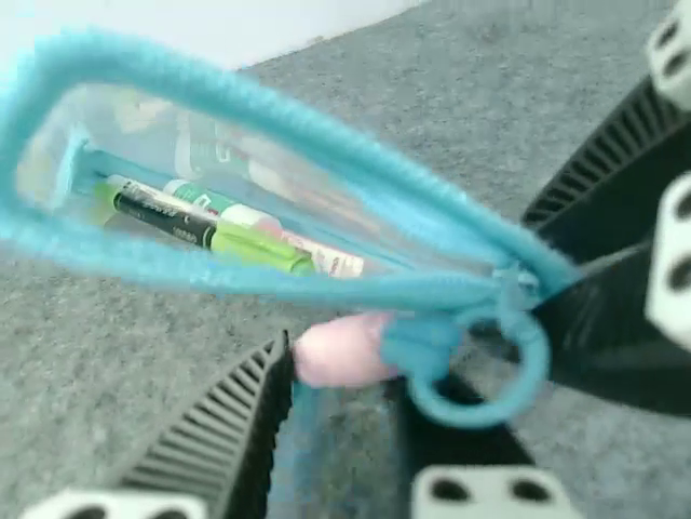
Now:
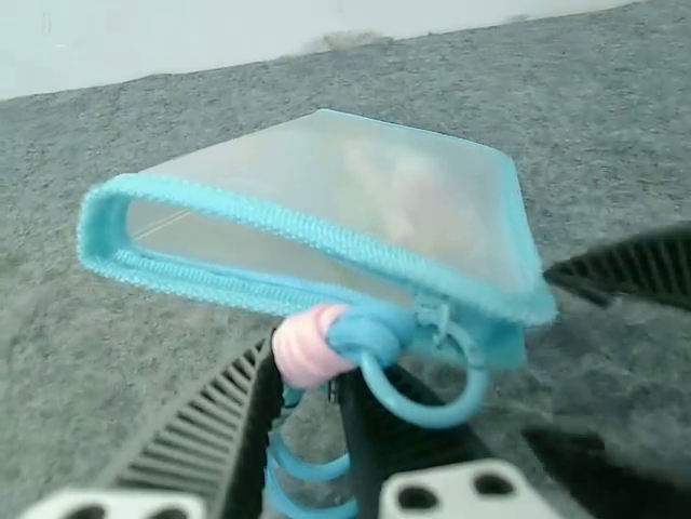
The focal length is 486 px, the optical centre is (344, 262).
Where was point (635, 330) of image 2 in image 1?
hidden
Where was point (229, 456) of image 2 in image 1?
on the gripper
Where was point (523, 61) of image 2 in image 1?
[326, 79]
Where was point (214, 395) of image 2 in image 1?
on the gripper
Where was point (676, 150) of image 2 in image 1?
[461, 133]
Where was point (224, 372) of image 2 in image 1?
on the gripper
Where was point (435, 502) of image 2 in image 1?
on the gripper
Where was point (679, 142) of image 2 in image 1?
[463, 125]
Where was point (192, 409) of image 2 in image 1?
on the gripper
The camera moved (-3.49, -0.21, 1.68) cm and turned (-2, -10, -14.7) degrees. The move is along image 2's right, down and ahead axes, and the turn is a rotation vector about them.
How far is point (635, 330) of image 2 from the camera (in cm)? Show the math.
Same point in image 1: hidden, so can't triangulate
Depth: about 19.3 cm
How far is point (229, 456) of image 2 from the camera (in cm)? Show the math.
Same point in image 1: it moves with the camera, so can't triangulate
Depth: about 8.5 cm
